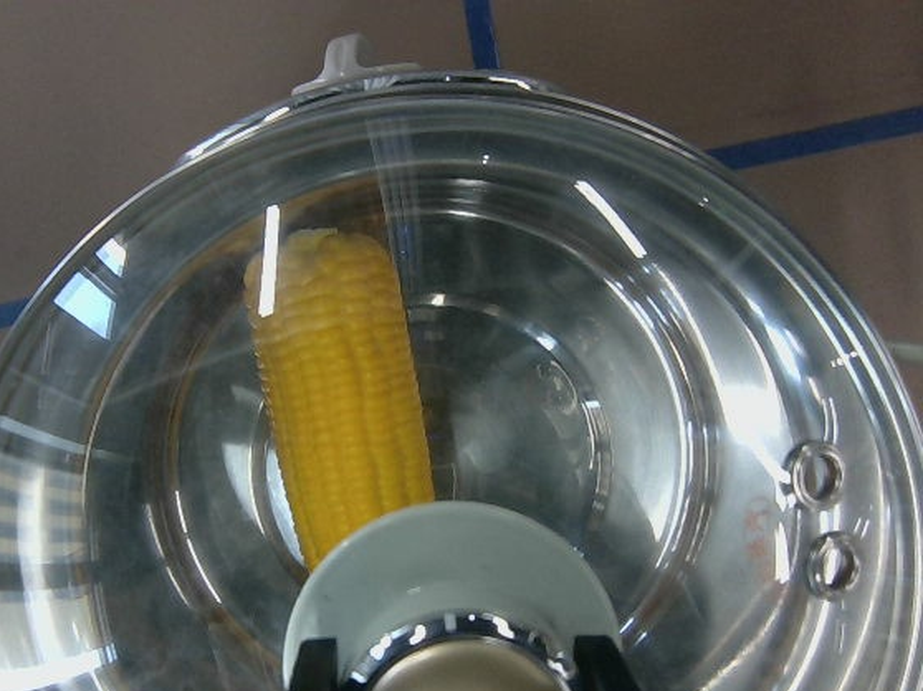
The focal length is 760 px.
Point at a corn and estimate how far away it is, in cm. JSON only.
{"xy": [344, 397], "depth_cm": 23.0}
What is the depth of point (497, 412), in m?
0.29
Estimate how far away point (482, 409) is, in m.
0.29
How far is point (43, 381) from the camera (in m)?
0.19
